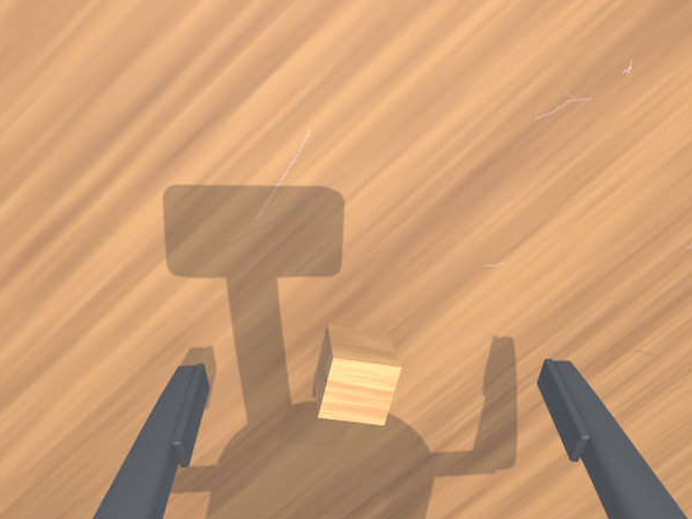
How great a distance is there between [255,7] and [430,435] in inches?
6.57

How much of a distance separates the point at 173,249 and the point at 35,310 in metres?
0.05

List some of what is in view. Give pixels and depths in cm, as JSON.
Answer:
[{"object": "cube", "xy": [355, 375], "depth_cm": 15.6}]

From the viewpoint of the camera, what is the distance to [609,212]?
0.17 meters

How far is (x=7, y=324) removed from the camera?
0.16m

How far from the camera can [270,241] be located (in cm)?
16.1

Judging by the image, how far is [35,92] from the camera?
0.14 m

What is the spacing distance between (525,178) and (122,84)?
0.13 meters

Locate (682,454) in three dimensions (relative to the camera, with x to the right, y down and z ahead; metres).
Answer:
(0.150, 0.087, 0.217)

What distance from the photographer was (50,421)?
0.17 meters

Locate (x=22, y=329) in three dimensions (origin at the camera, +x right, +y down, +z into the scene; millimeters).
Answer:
(-108, 23, 161)

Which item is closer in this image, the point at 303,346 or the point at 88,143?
the point at 88,143

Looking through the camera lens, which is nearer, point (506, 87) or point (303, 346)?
point (506, 87)

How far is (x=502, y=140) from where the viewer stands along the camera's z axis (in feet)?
0.52

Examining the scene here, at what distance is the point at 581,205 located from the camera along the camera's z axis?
0.559ft

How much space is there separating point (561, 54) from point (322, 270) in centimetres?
10.4

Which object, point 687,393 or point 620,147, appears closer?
point 620,147

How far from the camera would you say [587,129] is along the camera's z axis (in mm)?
161
